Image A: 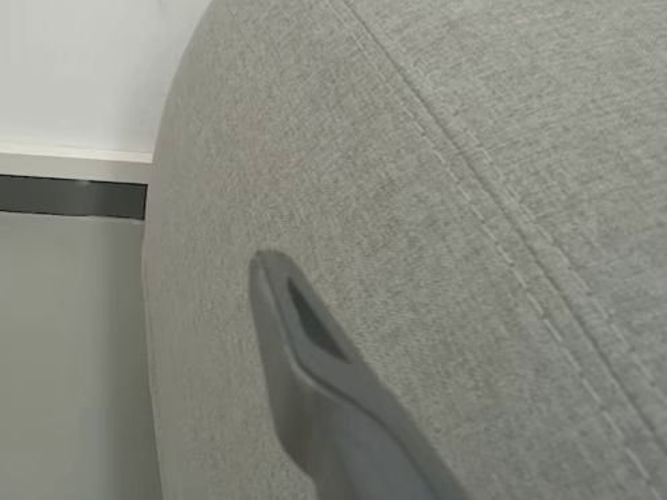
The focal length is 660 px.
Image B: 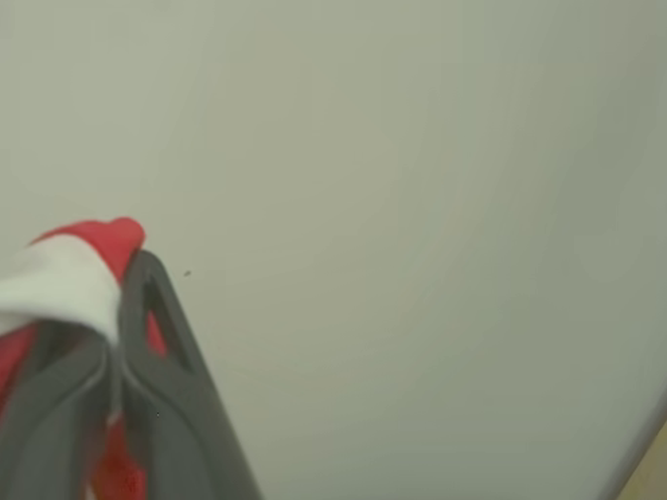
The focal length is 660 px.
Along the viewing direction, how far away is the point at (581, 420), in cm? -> 84.1 cm
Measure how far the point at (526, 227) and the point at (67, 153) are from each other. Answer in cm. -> 41.8 cm
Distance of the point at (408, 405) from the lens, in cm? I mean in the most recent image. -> 68.0 cm
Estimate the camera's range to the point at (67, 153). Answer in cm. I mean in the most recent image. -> 41.6 cm
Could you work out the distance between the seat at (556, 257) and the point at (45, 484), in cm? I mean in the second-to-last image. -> 34.9 cm
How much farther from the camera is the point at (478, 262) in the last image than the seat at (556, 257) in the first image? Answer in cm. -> 50.3 cm
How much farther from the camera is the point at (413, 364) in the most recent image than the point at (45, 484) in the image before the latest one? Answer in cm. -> 28.6 cm
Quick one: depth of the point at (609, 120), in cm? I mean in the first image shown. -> 15.9 cm
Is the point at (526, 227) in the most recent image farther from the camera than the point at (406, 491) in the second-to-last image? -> yep
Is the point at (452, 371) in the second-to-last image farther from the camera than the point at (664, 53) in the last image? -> nope
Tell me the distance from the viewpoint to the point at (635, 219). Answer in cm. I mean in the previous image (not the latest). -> 14.1 cm
